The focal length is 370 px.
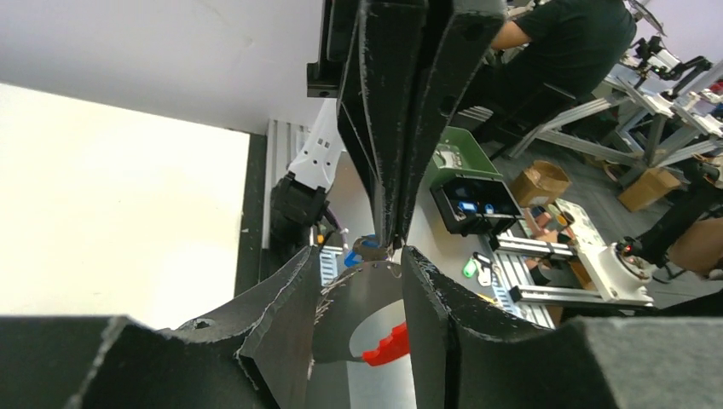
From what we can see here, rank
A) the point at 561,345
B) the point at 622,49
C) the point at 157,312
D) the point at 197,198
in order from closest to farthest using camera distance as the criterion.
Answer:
the point at 561,345 < the point at 157,312 < the point at 197,198 < the point at 622,49

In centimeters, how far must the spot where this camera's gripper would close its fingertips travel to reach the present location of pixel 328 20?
10.8

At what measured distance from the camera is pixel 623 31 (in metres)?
1.475

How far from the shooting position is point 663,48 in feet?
9.092

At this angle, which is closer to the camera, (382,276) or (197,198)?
(382,276)

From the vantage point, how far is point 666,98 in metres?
2.474

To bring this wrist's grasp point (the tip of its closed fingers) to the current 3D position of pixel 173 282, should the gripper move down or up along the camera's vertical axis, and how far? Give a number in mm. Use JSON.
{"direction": "down", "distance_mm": 85}

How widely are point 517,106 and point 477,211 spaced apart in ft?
3.752

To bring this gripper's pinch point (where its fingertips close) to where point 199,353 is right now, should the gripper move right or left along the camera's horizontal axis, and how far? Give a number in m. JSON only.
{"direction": "left", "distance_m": 0.019}

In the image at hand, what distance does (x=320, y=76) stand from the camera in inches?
7.78

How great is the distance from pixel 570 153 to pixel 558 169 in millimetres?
1149

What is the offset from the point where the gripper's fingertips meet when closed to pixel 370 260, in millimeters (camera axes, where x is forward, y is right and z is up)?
(55, 4, -10)

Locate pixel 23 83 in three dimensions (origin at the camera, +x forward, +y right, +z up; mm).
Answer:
(668, -627, 229)

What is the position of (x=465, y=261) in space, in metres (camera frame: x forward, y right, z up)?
(0.773, 0.209, -0.111)

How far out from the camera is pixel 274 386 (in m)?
0.072

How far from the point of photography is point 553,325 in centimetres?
75.9

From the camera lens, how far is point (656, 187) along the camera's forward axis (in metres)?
3.190

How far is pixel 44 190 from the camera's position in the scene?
525 mm

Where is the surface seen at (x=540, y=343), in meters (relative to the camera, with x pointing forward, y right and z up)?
(0.040, 0.019, -0.015)

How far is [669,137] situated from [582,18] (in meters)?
2.465

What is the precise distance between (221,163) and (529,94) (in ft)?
5.000

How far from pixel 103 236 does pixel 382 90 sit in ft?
1.741

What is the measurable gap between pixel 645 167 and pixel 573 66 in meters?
2.450

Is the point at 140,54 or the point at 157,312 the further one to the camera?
the point at 140,54

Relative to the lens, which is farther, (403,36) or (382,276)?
(382,276)

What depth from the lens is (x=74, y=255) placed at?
0.483m

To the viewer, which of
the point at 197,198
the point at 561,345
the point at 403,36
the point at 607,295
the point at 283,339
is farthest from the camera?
the point at 607,295
